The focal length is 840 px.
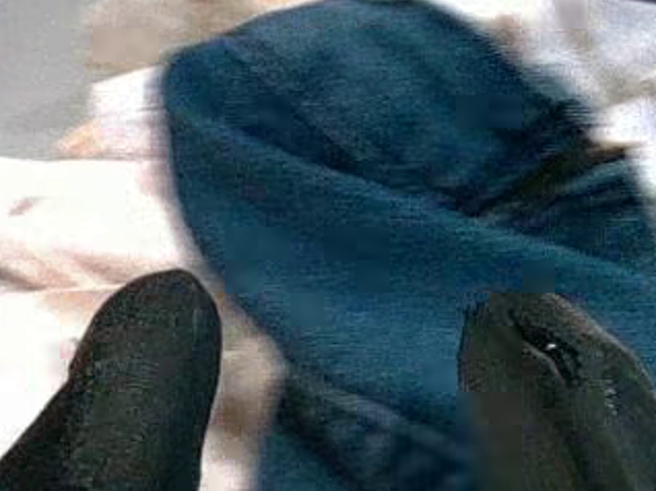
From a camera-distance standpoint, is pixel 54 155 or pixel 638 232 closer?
pixel 638 232

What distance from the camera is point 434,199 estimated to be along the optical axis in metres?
0.175

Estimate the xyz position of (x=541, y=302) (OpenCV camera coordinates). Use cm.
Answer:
(2.3, 0.6, 9.4)

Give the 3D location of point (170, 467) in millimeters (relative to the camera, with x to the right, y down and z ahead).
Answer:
(-13, 19, 69)

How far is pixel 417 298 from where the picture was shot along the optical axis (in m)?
0.165

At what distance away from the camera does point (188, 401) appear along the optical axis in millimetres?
77

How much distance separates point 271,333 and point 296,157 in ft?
0.123

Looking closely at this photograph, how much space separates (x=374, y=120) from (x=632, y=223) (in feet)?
0.194

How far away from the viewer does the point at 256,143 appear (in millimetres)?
179

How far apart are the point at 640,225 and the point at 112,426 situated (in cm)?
14.4

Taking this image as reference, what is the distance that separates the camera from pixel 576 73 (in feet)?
1.064

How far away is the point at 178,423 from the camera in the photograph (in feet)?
0.240

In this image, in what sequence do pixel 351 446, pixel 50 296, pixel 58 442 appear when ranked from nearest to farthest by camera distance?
pixel 58 442 < pixel 351 446 < pixel 50 296

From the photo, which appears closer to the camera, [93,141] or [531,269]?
[531,269]

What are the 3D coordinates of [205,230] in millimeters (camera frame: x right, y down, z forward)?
(-27, -3, 181)

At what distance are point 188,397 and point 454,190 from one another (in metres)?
0.110

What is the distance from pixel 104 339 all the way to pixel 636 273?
5.03 inches

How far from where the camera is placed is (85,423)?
6.8 cm

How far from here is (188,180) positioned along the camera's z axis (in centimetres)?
18.5

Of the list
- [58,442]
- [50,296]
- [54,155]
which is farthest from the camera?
[54,155]

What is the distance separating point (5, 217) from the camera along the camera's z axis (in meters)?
0.314
